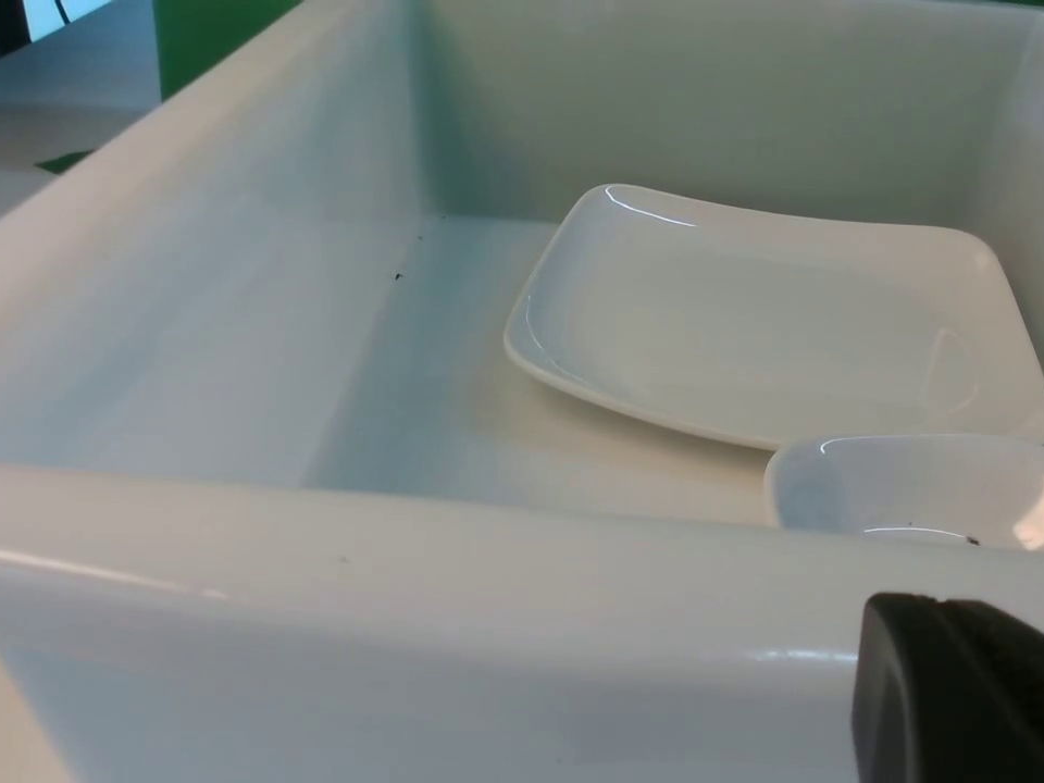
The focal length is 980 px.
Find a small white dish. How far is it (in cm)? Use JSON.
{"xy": [768, 330], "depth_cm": 48.4}
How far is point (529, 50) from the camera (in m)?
0.554
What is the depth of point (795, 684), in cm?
13.0
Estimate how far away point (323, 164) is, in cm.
39.5
